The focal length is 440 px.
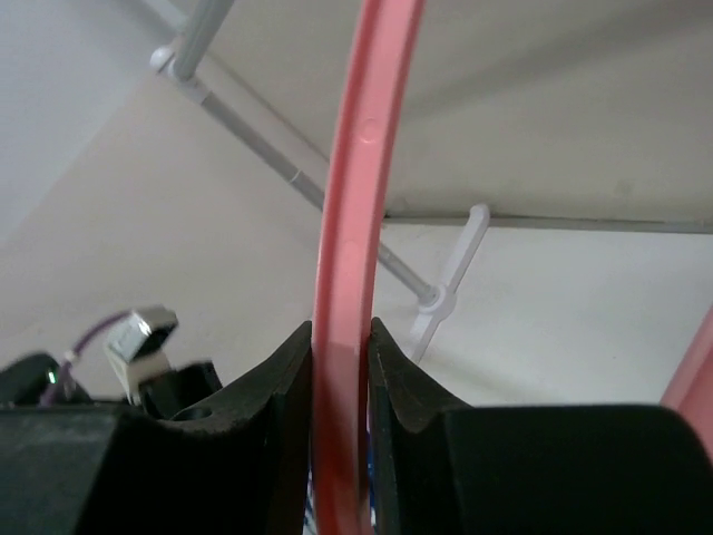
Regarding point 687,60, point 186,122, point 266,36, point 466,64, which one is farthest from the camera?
point 186,122

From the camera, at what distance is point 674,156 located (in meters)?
0.440

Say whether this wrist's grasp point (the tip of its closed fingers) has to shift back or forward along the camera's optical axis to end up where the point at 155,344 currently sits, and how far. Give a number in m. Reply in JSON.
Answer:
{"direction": "forward", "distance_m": 0.220}

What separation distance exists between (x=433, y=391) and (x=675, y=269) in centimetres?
50.7

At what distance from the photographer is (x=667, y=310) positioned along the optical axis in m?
0.451

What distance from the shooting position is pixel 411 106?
0.631 metres

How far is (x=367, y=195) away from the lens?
0.375 ft

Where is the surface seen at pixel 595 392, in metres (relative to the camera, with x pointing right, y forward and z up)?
(0.246, 0.453, -0.127)

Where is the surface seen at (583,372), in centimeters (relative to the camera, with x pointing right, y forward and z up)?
(24.4, 47.6, -11.1)

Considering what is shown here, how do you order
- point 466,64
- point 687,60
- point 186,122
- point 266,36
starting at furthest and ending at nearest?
point 186,122 → point 266,36 → point 466,64 → point 687,60

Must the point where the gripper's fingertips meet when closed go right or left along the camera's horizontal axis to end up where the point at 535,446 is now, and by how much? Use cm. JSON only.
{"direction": "right", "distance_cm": 1.8}

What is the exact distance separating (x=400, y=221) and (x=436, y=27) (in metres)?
0.513

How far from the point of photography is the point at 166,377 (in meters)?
0.365

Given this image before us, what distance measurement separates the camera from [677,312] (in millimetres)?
442

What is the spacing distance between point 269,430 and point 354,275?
0.061m

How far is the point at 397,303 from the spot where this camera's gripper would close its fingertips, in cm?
64.9

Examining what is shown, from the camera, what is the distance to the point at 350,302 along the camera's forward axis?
11.6 cm

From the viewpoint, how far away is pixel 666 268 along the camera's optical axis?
0.478 meters

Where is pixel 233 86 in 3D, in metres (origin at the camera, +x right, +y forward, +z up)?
(-0.253, 0.883, 0.372)

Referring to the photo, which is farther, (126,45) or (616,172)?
(126,45)

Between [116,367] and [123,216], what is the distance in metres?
0.548

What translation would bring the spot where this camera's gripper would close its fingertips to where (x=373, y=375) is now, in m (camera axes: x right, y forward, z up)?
(0.008, -0.053, -0.004)

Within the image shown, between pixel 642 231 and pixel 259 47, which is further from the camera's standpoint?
pixel 259 47

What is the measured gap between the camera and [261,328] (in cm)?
96.4

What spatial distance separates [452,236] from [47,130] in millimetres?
728

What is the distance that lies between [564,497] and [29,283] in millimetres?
933

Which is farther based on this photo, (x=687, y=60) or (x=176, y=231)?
(x=176, y=231)
